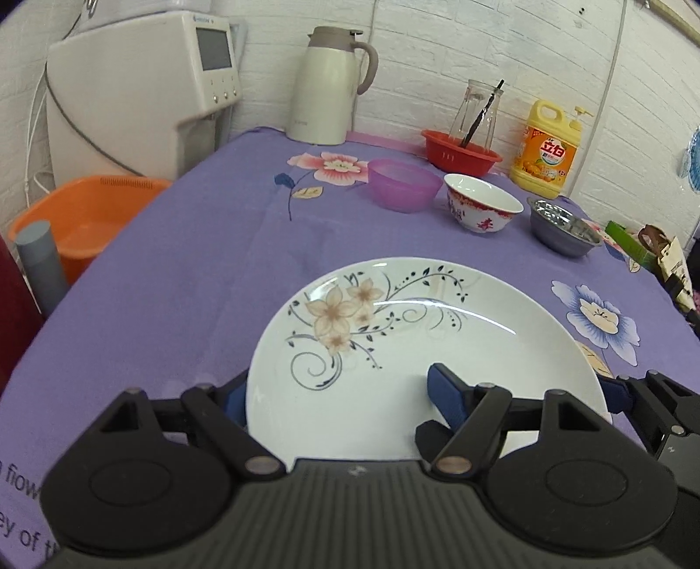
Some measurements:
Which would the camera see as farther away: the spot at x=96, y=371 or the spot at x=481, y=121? The spot at x=481, y=121
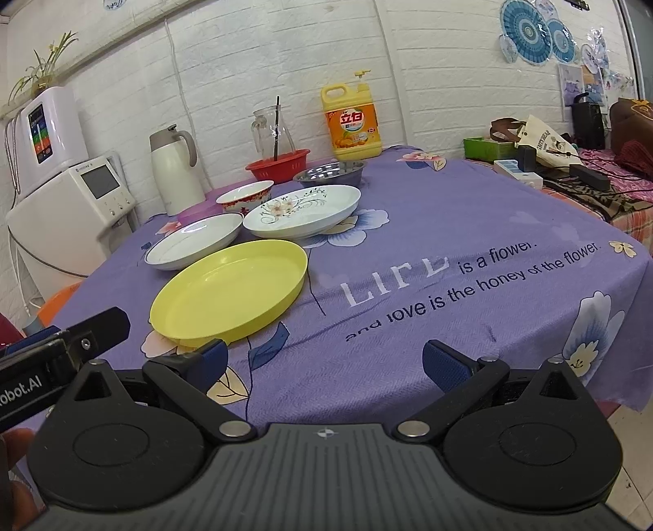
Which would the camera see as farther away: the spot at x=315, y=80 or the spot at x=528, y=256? The spot at x=315, y=80
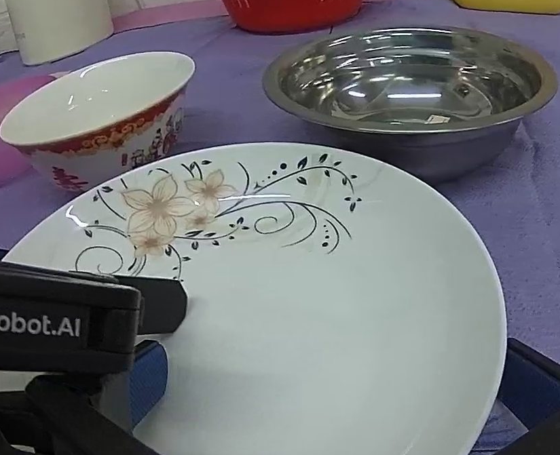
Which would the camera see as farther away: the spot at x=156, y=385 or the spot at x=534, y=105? The spot at x=534, y=105
